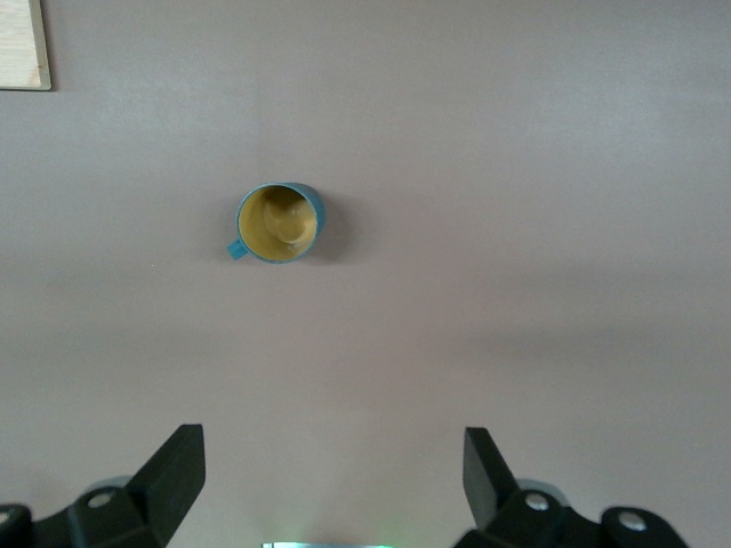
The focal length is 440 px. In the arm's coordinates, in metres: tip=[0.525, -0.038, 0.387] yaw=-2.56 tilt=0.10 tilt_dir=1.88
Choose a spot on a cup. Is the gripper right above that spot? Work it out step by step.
Cup: pixel (280, 216)
Spot straight below the gripper: (365, 257)
Offset right in the image: about -0.100 m
Offset up in the image: about 0.052 m
Image right, in the arm's axes = (cos(yaw), sin(yaw)) = (cos(-2.56), sin(-2.56)) = (-0.836, -0.549)
Image up, in the arm's axes = (-sin(yaw), cos(yaw)) = (0.549, -0.836)
Move = offset right * image right + offset up * image up = -0.100 * (-0.836, -0.549) + 0.052 * (0.549, -0.836) = (0.112, 0.011) m
New position = tip + move = (0.525, -0.038) + (0.112, 0.011) = (0.637, -0.027) m
Distance to move = sqrt(0.112^2 + 0.011^2) = 0.113 m
Lined up (within 0.02 m)? 0.113 >= 0.02, so no
